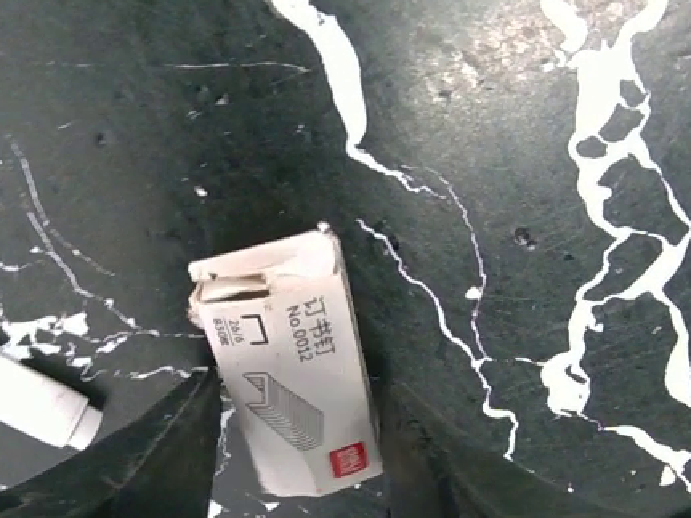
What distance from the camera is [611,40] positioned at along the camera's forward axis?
121 mm

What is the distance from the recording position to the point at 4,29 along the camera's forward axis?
110 mm

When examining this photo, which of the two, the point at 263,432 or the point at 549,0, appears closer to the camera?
the point at 549,0

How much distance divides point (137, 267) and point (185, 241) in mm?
12

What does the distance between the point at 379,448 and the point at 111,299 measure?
0.228 ft

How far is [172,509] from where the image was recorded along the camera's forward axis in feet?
0.315

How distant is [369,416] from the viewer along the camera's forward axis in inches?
5.54

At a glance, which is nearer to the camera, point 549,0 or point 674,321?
point 549,0

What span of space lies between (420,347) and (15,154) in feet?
0.315

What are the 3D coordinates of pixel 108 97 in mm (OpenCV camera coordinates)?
(-44, -30, 117)

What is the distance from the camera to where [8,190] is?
12.3 centimetres

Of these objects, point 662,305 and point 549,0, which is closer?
point 549,0

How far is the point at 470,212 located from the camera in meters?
0.134

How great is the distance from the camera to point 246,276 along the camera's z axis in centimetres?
12.6

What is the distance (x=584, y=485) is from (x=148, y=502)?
5.33 inches

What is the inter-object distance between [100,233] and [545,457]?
0.127 meters

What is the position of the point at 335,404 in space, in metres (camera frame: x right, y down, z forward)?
(-0.002, 0.032, 0.138)

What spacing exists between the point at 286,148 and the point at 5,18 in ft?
0.178

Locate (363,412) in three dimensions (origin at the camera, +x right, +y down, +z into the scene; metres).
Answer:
(0.004, 0.035, 0.140)

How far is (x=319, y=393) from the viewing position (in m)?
0.136

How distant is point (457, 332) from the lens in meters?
0.147
